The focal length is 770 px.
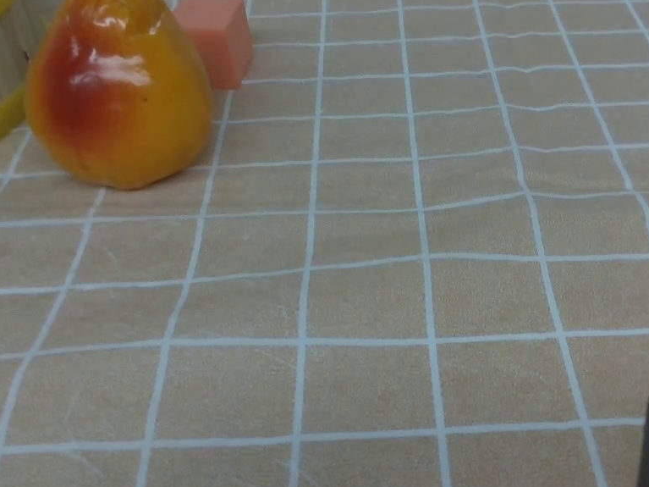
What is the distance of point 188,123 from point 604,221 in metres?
0.19

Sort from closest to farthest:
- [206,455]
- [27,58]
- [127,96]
[206,455] → [127,96] → [27,58]

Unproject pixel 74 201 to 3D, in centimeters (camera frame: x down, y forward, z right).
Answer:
(-1.9, 36.4, -11.3)

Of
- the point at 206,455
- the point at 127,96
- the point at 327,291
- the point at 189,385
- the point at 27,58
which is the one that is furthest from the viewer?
the point at 27,58

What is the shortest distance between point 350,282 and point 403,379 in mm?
53

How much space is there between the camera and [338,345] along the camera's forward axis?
0.28 meters

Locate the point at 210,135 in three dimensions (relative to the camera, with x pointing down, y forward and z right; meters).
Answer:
(-0.050, 0.368, -0.053)

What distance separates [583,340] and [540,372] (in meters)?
0.02

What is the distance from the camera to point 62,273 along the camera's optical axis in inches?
12.92

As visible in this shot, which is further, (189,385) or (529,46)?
(529,46)

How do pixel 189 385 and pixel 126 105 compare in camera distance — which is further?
pixel 126 105

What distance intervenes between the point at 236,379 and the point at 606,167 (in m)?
0.20

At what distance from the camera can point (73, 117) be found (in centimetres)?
33.3

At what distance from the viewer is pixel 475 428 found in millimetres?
252

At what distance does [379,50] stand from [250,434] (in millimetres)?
268

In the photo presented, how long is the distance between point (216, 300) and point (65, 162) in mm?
101

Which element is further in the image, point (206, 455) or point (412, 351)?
point (412, 351)

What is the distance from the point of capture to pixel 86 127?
13.13 inches

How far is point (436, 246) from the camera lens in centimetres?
31.9

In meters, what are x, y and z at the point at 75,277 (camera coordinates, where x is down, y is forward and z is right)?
(0.014, 0.325, -0.101)

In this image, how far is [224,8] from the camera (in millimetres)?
420

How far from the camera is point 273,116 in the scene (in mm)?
408

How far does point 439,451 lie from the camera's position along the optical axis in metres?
0.25
